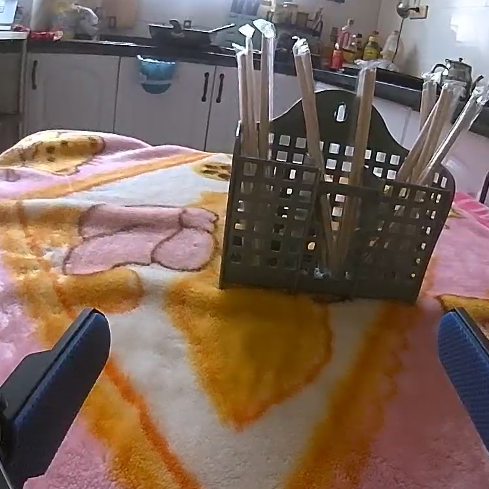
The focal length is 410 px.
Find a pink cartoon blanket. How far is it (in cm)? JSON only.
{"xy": [258, 450], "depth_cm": 17.5}
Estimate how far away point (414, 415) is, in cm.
20.8
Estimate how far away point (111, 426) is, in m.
0.170
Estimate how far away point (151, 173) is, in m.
0.539
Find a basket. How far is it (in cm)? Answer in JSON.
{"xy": [273, 231], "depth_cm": 30.3}
